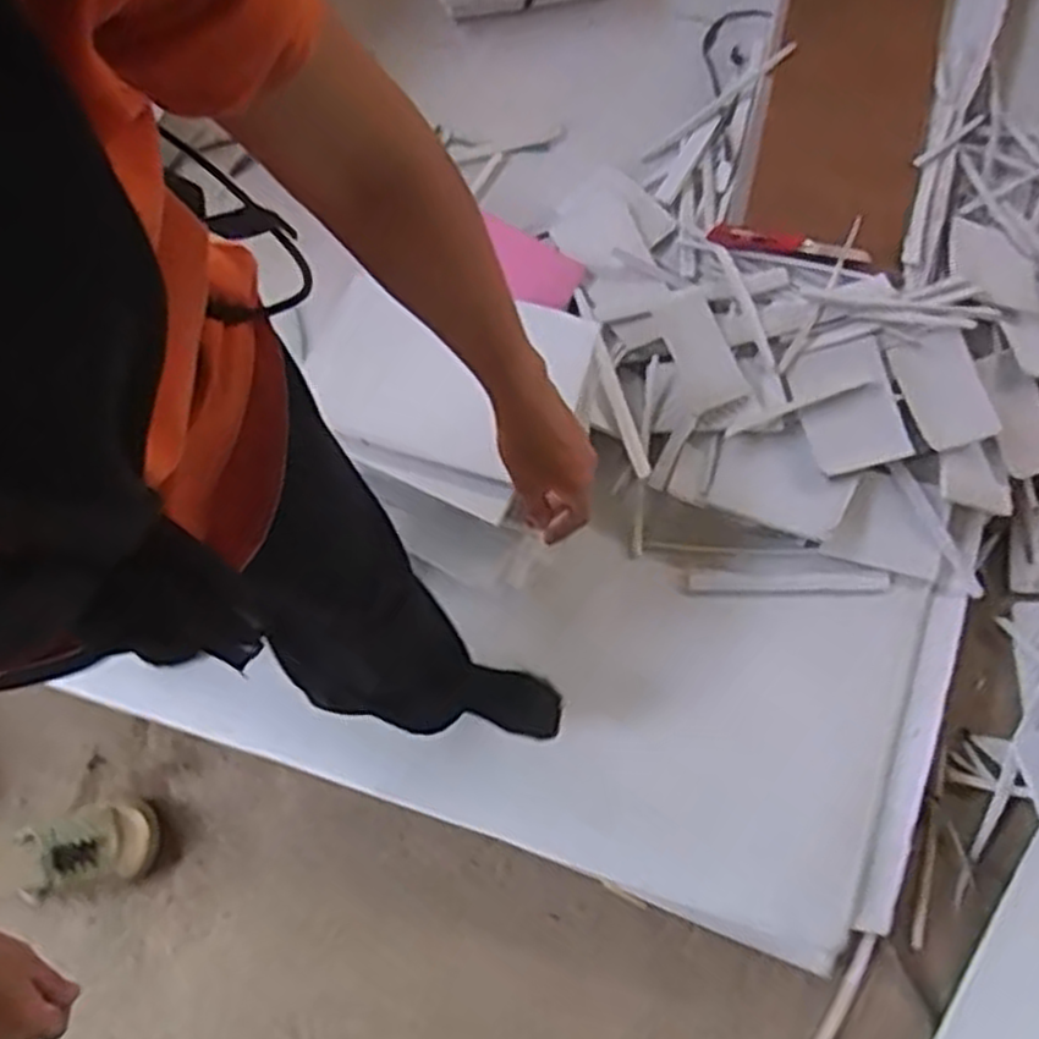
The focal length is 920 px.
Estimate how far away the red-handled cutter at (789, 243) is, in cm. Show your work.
Edges: (707, 234), (871, 258)
Actual size across the line of sight ≈ 22.2 cm
Size in pixels = √((871 − 707)² + (258 − 234)²) = 166 px
Distance = focal length × actual size / size in pixels = 920 × 22.2 / 166 = 123.0 cm
